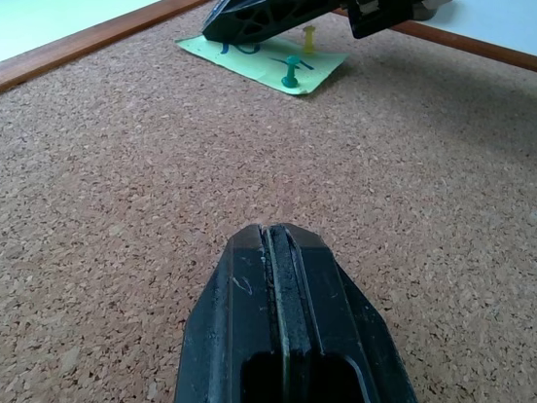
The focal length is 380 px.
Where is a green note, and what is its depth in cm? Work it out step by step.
Position in the image: (261, 62)
Endpoints: (178, 40), (327, 76)
Size in the image = √((327 - 178)² + (76 - 40)²) = 153 px
True size ≈ 8.5 cm
Depth = focal length · true size / size in the image = 380 · 8.5 / 153 = 21.1 cm
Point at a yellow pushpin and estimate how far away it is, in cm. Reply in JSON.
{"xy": [308, 48], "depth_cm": 21.5}
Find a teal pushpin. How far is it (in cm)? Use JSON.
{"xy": [289, 80], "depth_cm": 18.5}
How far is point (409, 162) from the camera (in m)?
0.15
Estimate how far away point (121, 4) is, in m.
0.24
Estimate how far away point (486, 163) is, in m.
0.16
